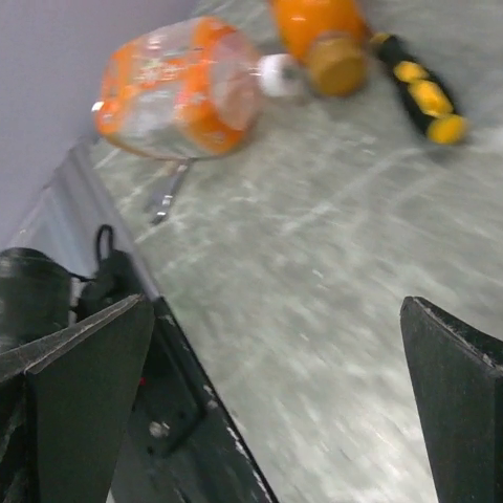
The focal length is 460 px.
Is the silver wrench near (160, 201) at a distance of less than 20 cm from the tips of the gripper fingers?
[A] Yes
[B] No
-> B
Horizontal alignment with the bottle near (189, 78) requires moving which way, left or right?
[A] left
[B] right
-> A
Please estimate the fingertips' distance from the yellow-and-black screwdriver near (425, 94).
[A] 9.4 cm
[B] 4.7 cm
[C] 18.9 cm
-> C
how far ahead of the gripper tips is the bottle near (189, 78) along its axis
[A] 24.7 cm
[B] 47.5 cm
-> A
